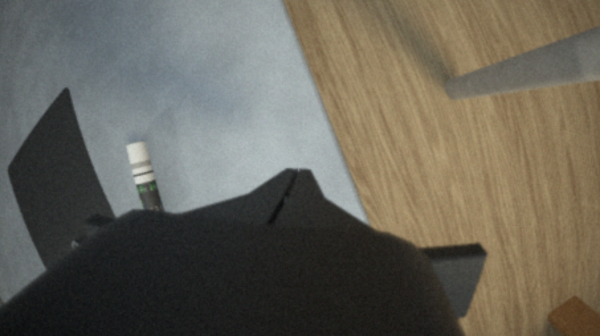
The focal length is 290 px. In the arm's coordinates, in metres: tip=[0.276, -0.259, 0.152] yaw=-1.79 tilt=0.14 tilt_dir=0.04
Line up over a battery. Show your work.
Battery: at (145, 176)
Where the gripper would land: (314, 159)
Offset right in the picture ≈ -0.136 m
Offset up in the picture ≈ -0.021 m
Picture right, in the arm's axes = (cos(yaw), sin(yaw)) = (cos(-1.79), sin(-1.79)) = (-0.217, -0.976)
Picture up, in the arm's axes = (-sin(yaw), cos(yaw)) = (0.976, -0.217)
Move = offset right × picture right + offset up × picture up = -0.136 × (-0.217, -0.976) + (-0.021) × (0.976, -0.217) = (0.009, 0.137) m
New position = tip + move = (0.276, -0.259) + (0.009, 0.137) = (0.285, -0.122) m
Distance to move = √(0.009² + 0.137²) = 0.137 m
Lined up already (within 0.02 m)? 0.137 ≥ 0.02, so no
